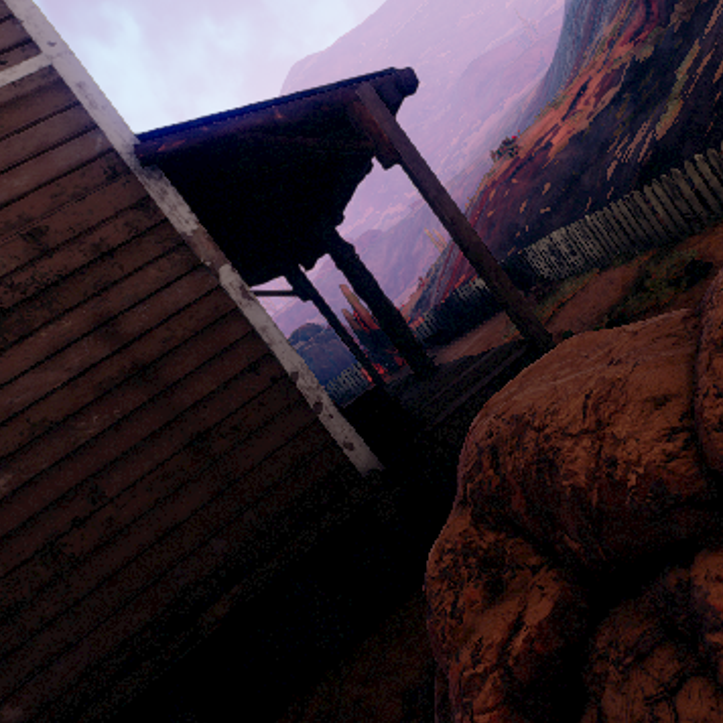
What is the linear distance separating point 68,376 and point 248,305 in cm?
133

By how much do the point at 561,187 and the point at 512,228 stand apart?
2.10m

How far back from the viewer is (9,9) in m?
5.13

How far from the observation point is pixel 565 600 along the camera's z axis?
6.84 ft

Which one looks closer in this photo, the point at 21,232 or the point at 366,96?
the point at 21,232

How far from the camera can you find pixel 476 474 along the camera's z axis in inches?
102

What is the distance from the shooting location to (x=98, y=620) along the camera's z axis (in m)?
4.85

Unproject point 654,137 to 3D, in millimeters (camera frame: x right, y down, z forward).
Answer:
(6857, -5248, 14056)

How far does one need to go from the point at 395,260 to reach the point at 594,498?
77.9 m

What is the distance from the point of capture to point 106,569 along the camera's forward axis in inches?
192

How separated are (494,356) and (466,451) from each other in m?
3.43

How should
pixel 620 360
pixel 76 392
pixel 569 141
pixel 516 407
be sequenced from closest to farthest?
pixel 620 360
pixel 516 407
pixel 76 392
pixel 569 141

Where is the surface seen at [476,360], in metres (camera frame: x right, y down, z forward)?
(1.29, -0.03, 7.02)

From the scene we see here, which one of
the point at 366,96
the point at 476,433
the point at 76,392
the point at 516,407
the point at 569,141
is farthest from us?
the point at 569,141

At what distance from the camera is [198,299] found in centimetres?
518

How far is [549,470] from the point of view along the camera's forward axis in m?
2.15

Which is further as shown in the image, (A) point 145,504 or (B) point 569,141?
(B) point 569,141

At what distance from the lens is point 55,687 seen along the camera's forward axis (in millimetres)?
4771

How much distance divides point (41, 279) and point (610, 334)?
406cm

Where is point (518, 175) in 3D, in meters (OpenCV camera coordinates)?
(5.50, -6.46, 21.56)

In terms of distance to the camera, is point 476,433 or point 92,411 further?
point 92,411

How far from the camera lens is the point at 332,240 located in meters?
8.44

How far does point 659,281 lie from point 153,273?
20.6 ft
